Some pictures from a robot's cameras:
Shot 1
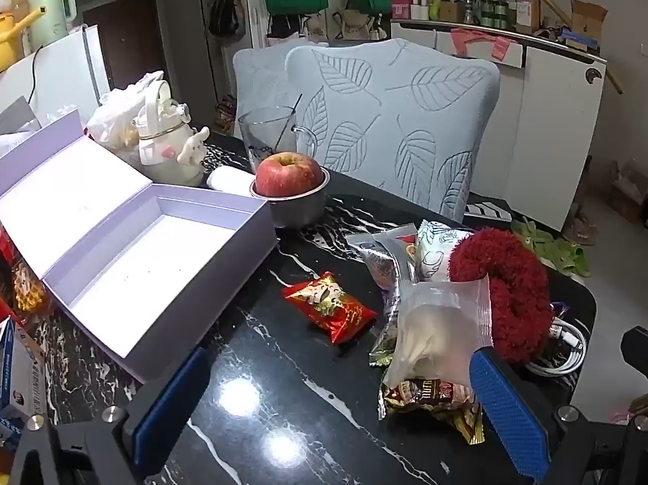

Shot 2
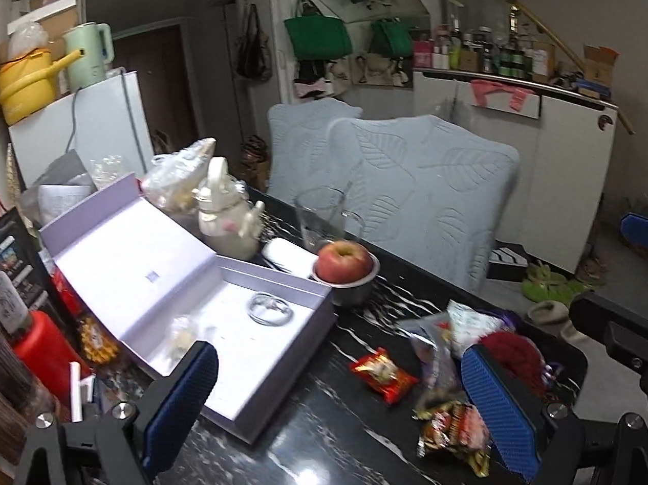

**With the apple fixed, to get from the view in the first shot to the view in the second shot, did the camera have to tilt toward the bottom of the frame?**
no

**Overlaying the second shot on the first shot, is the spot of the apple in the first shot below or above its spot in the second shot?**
above

